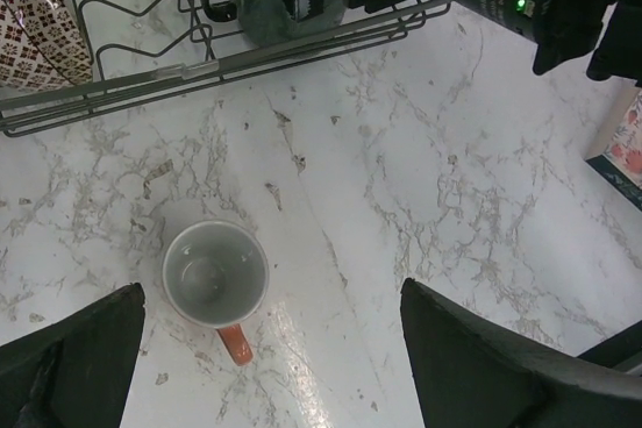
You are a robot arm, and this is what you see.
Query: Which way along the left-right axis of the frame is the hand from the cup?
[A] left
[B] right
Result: B
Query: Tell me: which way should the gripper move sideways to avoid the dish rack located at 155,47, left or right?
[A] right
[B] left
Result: A
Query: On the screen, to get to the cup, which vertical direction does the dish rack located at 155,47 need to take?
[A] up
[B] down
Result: B
